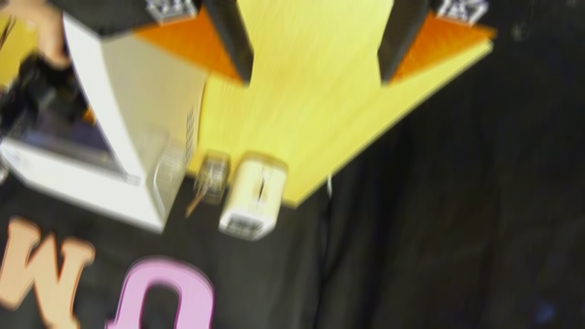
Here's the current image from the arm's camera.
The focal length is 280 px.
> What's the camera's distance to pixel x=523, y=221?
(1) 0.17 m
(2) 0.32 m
2
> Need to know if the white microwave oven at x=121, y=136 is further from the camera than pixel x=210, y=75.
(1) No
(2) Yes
1
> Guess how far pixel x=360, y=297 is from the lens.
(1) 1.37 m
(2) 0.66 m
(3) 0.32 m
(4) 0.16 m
2
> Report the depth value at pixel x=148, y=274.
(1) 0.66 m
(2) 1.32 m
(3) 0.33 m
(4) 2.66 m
1
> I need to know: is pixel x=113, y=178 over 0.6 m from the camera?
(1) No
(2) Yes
1
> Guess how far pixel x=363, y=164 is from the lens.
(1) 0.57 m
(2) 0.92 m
2
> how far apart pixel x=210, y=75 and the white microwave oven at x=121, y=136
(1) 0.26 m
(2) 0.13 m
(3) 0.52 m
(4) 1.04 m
1
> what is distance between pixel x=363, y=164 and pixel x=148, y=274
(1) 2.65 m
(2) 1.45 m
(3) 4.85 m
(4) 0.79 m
4
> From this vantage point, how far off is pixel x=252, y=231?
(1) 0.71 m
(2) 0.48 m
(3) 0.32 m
1
